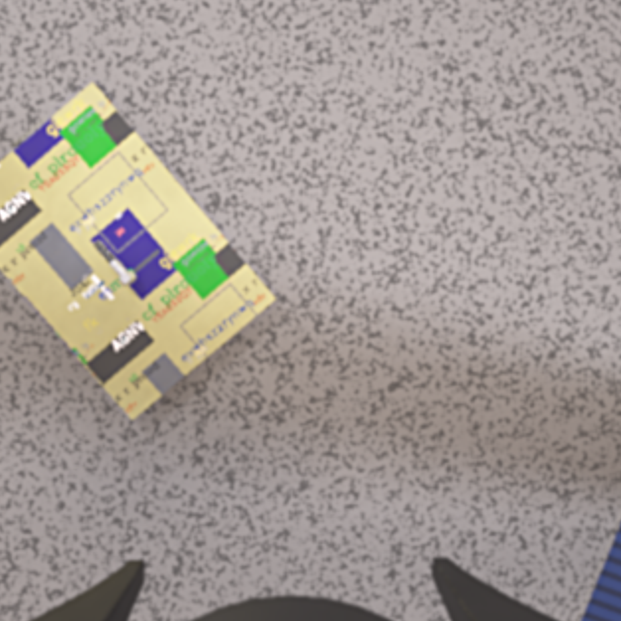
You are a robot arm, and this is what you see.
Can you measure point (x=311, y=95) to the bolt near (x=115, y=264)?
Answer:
17.6 centimetres
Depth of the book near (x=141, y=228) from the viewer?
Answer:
34.8 centimetres
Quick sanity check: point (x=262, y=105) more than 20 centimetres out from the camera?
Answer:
yes
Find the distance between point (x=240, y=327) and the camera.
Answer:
35.2 centimetres
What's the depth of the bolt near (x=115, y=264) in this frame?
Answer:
34.0 centimetres
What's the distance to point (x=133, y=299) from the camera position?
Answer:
34.9 centimetres
